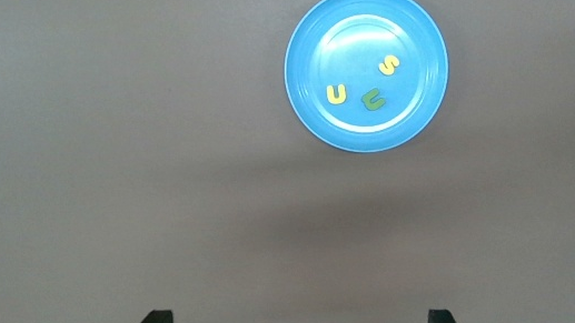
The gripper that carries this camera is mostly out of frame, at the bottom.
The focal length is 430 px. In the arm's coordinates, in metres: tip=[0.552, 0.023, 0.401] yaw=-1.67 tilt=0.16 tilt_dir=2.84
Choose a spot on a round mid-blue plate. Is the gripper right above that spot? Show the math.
Round mid-blue plate: pixel (366, 68)
Where the gripper would land: (330, 131)
Gap right in the picture: about 0.046 m
Gap up in the picture: about 0.077 m
Picture right, in the arm's axes = (cos(yaw), sin(yaw)) = (cos(-1.67), sin(-1.67)) = (-0.099, -0.995)
Picture up, in the arm's axes = (-sin(yaw), cos(yaw)) = (0.995, -0.099)
Move = gap right * picture right + gap up * picture up = 0.046 * (-0.099, -0.995) + 0.077 * (0.995, -0.099) = (0.072, -0.053) m
Goal = tip + move = (0.552, 0.023) + (0.072, -0.053) = (0.624, -0.030) m
Length of the move = sqrt(0.072^2 + (-0.053)^2) = 0.089 m
Lined up (within 0.02 m)? 0.089 >= 0.02, so no
